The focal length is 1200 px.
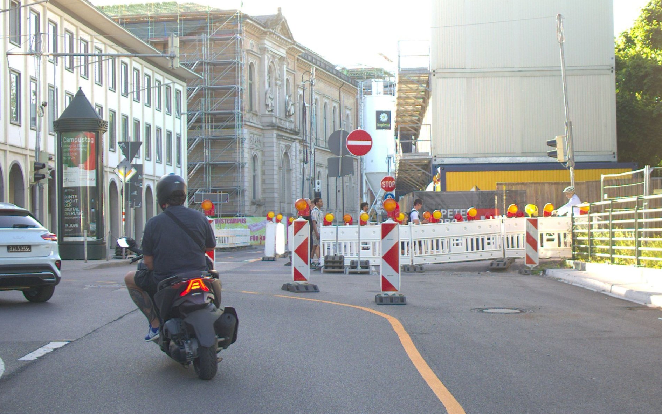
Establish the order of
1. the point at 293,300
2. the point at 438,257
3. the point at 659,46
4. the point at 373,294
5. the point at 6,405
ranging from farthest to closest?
the point at 659,46 > the point at 438,257 > the point at 373,294 > the point at 293,300 > the point at 6,405

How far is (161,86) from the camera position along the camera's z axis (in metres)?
66.6

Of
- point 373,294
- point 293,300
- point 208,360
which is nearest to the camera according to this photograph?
point 208,360

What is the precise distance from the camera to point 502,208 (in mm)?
32161

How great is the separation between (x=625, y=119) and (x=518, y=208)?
29.9ft

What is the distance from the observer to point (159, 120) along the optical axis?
72.0 m

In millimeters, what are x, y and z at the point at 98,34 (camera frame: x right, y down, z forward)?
(-11564, -8504, 59592)

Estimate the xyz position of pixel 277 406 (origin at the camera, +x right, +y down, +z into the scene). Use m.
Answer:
(-0.39, 1.44, 8.73)

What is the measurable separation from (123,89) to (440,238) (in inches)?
1540

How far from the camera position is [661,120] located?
148 feet

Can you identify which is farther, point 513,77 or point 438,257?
point 513,77

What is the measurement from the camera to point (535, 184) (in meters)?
32.1

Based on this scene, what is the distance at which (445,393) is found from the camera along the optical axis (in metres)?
9.35

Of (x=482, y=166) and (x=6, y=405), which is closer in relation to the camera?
(x=6, y=405)

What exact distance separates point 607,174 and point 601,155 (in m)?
2.76

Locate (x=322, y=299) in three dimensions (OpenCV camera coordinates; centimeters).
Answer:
(-14, 140, 1835)

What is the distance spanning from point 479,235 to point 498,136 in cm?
1221

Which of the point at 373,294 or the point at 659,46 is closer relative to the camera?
the point at 373,294

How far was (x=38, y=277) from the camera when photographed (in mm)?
16472

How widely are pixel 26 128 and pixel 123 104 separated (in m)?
16.0

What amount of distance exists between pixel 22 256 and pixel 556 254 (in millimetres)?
14824

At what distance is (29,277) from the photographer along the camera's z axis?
16.4m

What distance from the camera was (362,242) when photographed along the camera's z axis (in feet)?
92.1
